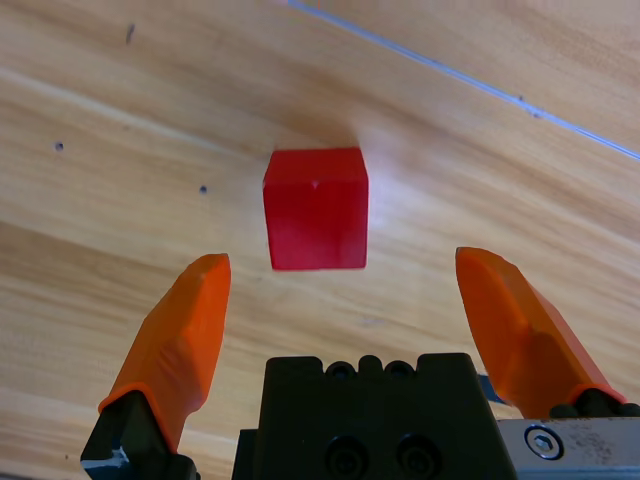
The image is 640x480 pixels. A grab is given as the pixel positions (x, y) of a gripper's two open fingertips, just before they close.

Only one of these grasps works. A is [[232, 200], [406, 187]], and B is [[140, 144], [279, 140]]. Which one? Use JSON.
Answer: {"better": "A", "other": "finger_hits_object"}

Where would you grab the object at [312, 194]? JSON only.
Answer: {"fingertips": [[251, 198], [386, 194]]}

